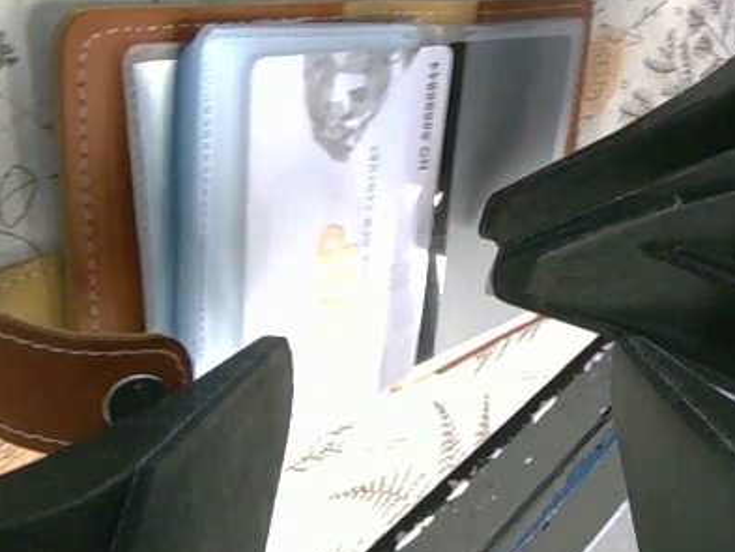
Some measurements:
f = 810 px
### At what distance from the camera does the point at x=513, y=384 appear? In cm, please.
28.0 centimetres

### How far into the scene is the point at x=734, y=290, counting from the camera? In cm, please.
16.6 centimetres

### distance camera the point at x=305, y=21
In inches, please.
6.0 inches

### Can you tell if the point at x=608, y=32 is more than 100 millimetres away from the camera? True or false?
true

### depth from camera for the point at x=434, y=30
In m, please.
0.175 metres

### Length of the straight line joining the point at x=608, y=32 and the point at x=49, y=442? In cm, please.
19.4 centimetres

